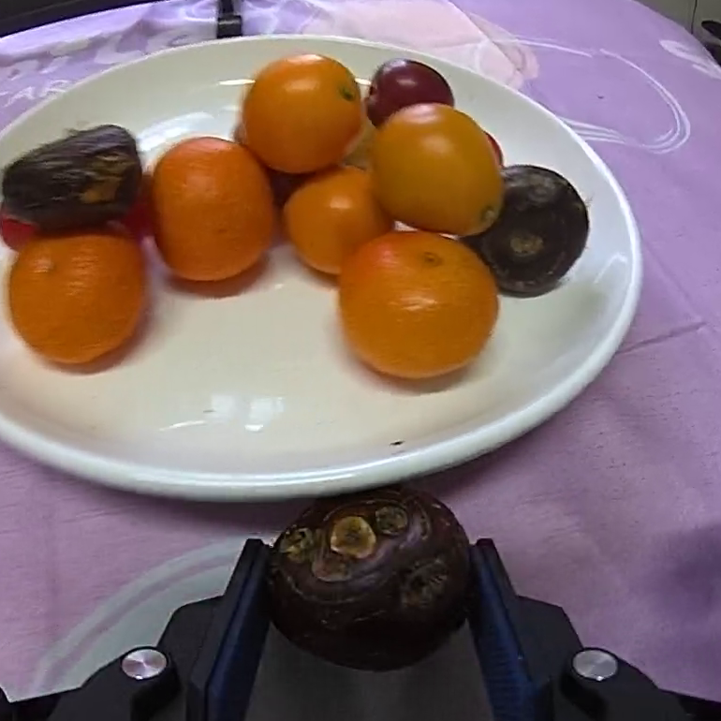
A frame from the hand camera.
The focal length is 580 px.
<question>For someone behind the camera facing the same way, is the round white ceramic plate at x=242, y=395 on their left-hand side?</question>
<answer>yes</answer>
<question>Suppose the image were accidentally flipped top-to-bottom. On which side of centre would the round white ceramic plate at x=242, y=395 then be, left or right?</question>
<answer>left</answer>
